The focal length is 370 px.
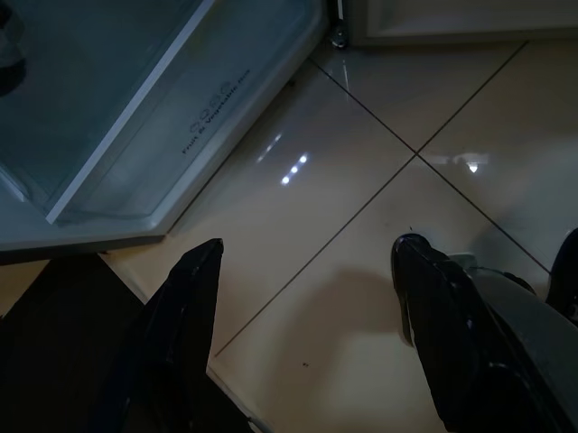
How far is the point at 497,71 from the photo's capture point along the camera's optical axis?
565mm

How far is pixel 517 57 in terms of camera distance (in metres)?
0.558

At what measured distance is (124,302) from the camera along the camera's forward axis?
67.8cm

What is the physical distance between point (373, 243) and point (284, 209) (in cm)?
15.7

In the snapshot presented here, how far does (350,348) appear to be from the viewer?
612 mm

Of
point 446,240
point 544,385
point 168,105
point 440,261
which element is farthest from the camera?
point 446,240

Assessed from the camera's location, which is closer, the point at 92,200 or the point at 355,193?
the point at 92,200

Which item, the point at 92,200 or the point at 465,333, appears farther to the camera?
the point at 92,200

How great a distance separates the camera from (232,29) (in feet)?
1.368

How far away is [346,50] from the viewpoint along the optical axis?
23.54 inches

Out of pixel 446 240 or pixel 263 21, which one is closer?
pixel 263 21

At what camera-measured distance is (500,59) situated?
561 mm

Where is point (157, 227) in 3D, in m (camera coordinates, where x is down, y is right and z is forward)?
(0.019, -0.220, 0.607)

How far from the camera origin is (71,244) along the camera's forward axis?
43.9cm

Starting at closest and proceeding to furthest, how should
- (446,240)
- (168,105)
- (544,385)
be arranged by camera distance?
(544,385) < (168,105) < (446,240)

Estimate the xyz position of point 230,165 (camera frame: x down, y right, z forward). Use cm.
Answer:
(-8.7, -10.6, 64.0)

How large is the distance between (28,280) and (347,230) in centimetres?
61.2

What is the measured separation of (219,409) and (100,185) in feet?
1.478

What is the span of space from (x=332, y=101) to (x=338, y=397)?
0.490 meters

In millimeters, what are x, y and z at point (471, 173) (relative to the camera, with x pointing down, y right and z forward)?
(-66, 280, 575)

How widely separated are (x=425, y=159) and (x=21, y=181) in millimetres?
548

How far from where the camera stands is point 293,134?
620 millimetres

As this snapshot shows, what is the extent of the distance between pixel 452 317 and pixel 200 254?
60mm
